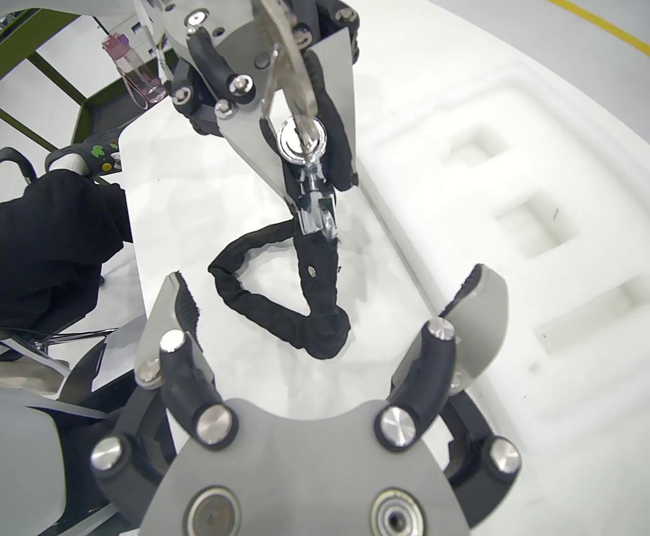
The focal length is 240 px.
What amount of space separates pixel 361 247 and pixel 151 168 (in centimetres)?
38.4

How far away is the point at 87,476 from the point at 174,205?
0.572 m

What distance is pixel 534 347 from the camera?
170mm

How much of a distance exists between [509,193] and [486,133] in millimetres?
72

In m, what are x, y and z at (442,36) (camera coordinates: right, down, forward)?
(0.179, -0.316, 0.317)

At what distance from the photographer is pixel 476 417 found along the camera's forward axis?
0.247 feet

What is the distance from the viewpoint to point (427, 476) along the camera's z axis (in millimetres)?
50

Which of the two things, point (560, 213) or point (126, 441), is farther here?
point (560, 213)

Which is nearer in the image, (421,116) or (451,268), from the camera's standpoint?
(451,268)

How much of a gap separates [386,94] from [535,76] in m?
0.166

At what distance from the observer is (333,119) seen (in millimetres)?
99

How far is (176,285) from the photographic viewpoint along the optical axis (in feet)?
0.331

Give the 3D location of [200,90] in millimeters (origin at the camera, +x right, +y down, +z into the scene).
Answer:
(-53, -76, 106)

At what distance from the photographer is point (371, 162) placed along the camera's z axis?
24.3 centimetres

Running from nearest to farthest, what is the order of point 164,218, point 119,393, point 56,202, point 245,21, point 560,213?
point 245,21, point 560,213, point 164,218, point 56,202, point 119,393

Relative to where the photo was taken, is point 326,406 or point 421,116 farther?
point 421,116

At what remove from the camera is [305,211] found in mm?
110

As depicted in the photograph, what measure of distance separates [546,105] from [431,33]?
21.1 cm

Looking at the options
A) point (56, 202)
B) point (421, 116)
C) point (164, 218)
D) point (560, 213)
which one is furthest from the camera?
point (56, 202)

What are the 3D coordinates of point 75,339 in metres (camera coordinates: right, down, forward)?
(-0.691, 0.231, 0.654)

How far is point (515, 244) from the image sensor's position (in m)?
0.199

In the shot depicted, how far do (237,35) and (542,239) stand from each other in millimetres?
265

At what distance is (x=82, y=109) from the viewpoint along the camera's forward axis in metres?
0.844
